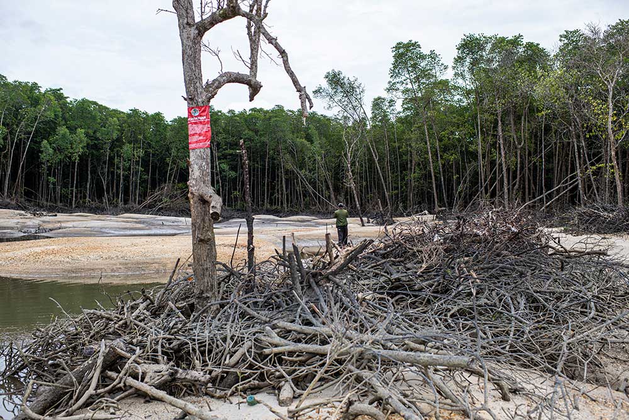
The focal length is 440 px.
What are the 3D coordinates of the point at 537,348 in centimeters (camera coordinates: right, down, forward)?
(195, 121, 382)

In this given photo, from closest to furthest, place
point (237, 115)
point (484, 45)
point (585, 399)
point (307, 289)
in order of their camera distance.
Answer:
point (585, 399)
point (307, 289)
point (484, 45)
point (237, 115)

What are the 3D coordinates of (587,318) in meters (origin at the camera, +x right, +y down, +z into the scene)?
(2.49, 0.99, 3.98)

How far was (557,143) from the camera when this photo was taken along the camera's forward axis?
27.4 metres

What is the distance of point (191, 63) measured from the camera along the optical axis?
4266 mm

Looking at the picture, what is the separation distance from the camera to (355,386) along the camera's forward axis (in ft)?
10.6

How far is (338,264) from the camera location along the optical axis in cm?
450

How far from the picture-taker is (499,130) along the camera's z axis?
25.1 metres

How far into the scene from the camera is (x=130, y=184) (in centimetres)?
4009

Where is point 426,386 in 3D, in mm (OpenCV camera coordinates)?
(839, 1320, 3262)

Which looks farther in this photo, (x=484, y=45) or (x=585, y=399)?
(x=484, y=45)

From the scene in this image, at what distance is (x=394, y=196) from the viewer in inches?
1768

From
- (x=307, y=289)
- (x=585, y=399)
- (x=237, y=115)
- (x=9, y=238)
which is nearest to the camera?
(x=585, y=399)

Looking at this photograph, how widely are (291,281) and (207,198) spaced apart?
122 cm

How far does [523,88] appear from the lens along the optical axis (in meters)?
21.8

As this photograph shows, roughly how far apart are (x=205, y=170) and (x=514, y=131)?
26.7 metres

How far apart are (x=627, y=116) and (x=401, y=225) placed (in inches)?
714

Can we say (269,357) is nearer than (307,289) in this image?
Yes

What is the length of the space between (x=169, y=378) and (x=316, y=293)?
1.47 m

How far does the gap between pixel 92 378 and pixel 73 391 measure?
1.01 feet

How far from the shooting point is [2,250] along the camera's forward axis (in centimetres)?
1395

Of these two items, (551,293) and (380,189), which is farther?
(380,189)

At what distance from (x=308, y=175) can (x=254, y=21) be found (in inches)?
1532
